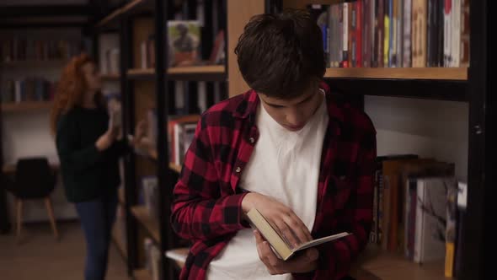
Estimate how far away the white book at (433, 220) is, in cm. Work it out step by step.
Edges: (434, 177), (430, 261)
True size ~ 21.7 cm
Size in the image = sqrt((434 - 430)**2 + (261 - 177)**2) = 84 px
Focal length ~ 570 px
Distance from the camera = focal length * true size / size in the image = 570 * 21.7 / 84 = 147.2 cm
